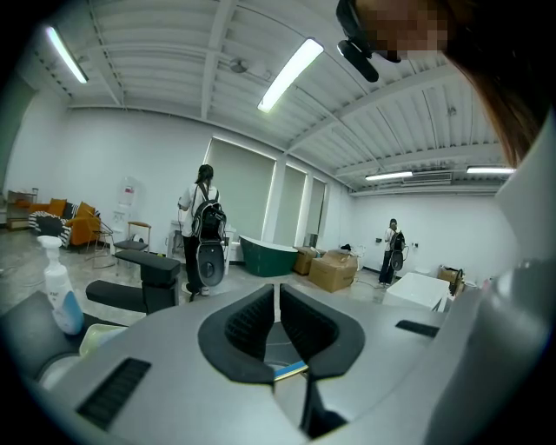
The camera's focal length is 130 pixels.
The picture puts the surface at (252, 244) at a depth of 2.51m.
Looking through the camera, the surface at (300, 214) is about 4.20m away.
From the camera's viewpoint, the farther of the surface at (269, 239) and the surface at (192, 148) is the surface at (269, 239).
Measured in 3D, the distance from the surface at (381, 201) to the surface at (305, 244) is 3.44m.
As far as I can tell, the surface at (231, 235) is 2.37m from the camera.
The actual distance between the surface at (300, 214) and the surface at (269, 239) is close to 1.34m.
The scene depth at the surface at (381, 201) is 4.31m.
A string stretched from the surface at (192, 148) to the surface at (231, 235) would measure 2.23m.
